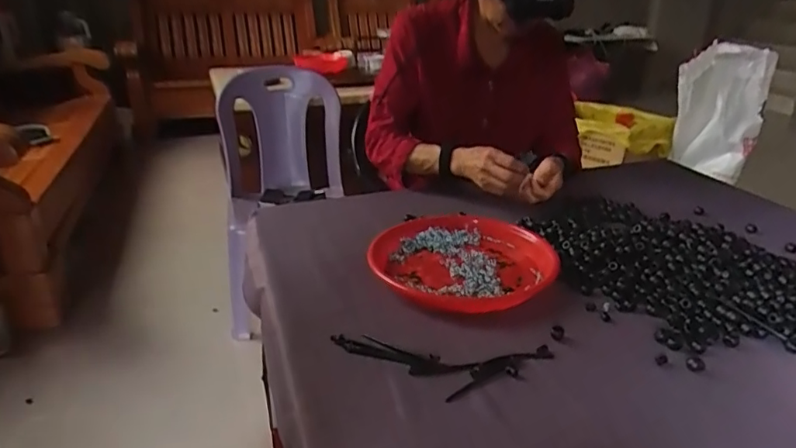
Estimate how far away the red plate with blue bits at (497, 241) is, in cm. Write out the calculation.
Endpoints: (367, 250), (559, 272)
True size ≈ 27.1 cm
Size in pixels = √((559 - 367)² + (272 - 250)²) = 193 px
Focal length ≈ 560 px
Distance = focal length × true size / size in pixels = 560 × 27.1 / 193 = 78.6 cm
